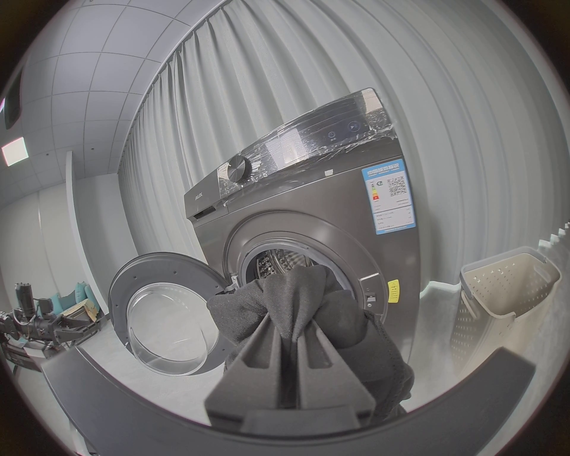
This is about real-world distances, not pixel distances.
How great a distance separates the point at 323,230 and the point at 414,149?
0.734 m

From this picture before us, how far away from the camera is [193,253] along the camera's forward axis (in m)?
1.446

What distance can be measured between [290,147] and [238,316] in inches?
10.41

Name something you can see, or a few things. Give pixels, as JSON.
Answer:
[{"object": "garment", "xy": [297, 297]}]

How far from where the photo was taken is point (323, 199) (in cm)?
26.4

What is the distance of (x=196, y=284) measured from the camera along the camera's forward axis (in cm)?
39.9

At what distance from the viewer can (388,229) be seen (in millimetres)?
228

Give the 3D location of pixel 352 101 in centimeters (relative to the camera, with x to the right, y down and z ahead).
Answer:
(10.7, -20.5, 19.4)

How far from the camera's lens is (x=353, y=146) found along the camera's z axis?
20.8cm

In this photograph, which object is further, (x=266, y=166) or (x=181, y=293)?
(x=181, y=293)

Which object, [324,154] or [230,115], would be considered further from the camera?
[230,115]

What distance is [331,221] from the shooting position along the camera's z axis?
26.9cm

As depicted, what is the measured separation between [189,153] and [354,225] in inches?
54.03

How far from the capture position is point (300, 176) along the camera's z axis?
266mm

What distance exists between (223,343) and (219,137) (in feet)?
3.871

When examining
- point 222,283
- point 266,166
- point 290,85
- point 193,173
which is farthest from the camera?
point 193,173

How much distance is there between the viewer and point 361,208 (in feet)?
0.784

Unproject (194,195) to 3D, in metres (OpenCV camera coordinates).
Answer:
(-0.282, -0.099, 0.429)
